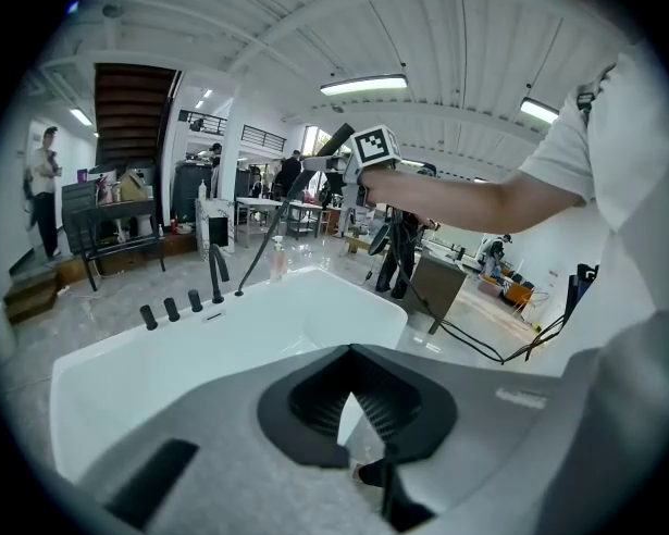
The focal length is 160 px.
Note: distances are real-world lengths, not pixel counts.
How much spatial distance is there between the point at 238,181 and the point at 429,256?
323.8 cm

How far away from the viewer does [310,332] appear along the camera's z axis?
1.127 m

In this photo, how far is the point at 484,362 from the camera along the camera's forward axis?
1196 millimetres

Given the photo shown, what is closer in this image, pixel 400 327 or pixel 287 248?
pixel 400 327

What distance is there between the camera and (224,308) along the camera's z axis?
0.658 metres

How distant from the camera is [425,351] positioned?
1.331 meters

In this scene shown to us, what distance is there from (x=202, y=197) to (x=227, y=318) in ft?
7.279

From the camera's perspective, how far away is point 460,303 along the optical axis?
2310mm

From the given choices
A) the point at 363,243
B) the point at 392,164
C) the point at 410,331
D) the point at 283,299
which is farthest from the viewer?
the point at 363,243

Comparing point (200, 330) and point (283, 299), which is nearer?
point (200, 330)

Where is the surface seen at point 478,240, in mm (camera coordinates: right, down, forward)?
(4971, -930, 4533)

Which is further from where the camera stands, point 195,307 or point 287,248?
point 287,248

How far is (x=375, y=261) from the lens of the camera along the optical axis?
339.7 centimetres

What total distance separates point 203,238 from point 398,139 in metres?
4.597

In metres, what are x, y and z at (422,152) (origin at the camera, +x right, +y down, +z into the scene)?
(2.299, -3.058, 3.487)

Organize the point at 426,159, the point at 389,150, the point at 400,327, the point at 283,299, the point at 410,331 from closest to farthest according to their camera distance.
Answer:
the point at 389,150, the point at 400,327, the point at 283,299, the point at 410,331, the point at 426,159

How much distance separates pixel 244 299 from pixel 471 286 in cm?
440.0

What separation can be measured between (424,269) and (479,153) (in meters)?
3.438

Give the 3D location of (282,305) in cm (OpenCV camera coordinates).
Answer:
(-31.1, 22.3, 94.7)

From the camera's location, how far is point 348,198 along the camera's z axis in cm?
32.9

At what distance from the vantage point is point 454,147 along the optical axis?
2621mm

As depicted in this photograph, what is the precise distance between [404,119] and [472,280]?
423.1cm

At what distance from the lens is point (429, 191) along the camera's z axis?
0.256 m
